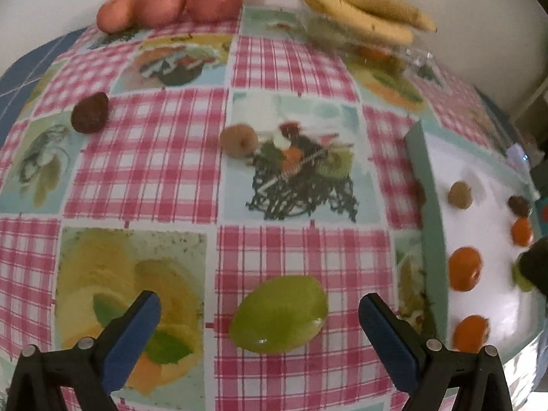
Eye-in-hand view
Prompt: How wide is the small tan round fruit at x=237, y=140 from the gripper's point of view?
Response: 1.0 inches

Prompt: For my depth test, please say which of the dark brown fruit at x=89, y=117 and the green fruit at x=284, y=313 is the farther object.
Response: the dark brown fruit

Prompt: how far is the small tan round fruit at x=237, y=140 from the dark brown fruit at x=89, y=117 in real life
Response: 4.9 inches

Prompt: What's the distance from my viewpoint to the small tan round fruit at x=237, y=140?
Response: 5.9 inches

